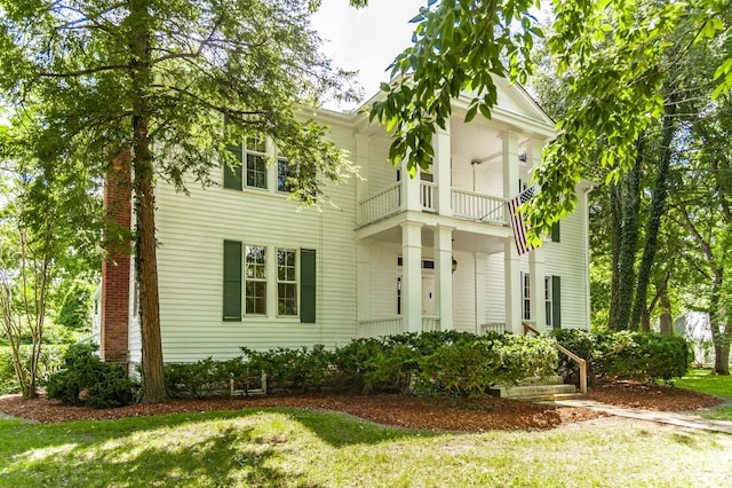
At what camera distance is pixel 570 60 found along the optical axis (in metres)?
4.83

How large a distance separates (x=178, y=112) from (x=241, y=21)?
1.87 metres

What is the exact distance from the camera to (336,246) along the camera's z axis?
1398 centimetres

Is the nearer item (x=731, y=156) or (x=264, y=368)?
(x=264, y=368)

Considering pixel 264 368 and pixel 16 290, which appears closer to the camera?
pixel 264 368

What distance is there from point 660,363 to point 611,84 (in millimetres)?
10055

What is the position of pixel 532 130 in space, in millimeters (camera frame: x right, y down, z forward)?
(4518, -3090, 14523)

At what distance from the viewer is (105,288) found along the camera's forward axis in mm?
12477

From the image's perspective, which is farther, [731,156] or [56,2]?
[731,156]

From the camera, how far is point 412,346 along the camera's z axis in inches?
441

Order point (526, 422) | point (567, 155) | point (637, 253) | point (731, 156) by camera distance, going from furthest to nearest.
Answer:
point (637, 253) → point (731, 156) → point (526, 422) → point (567, 155)

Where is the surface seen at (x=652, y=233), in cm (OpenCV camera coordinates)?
(906, -34, 1691)

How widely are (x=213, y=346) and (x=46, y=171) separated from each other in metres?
5.35

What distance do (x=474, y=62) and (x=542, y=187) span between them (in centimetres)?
193

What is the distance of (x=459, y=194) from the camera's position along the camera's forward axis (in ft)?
44.7

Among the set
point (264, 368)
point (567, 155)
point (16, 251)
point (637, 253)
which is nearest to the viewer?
point (567, 155)

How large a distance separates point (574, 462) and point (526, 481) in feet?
3.30

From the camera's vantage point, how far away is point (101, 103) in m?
8.02

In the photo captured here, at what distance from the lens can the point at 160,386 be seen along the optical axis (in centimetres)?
973

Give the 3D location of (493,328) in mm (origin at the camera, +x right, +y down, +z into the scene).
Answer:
(3641, 2400, 15273)

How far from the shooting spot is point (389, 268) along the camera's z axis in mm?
14734

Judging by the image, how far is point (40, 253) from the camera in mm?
9172

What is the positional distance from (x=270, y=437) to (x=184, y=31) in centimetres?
653
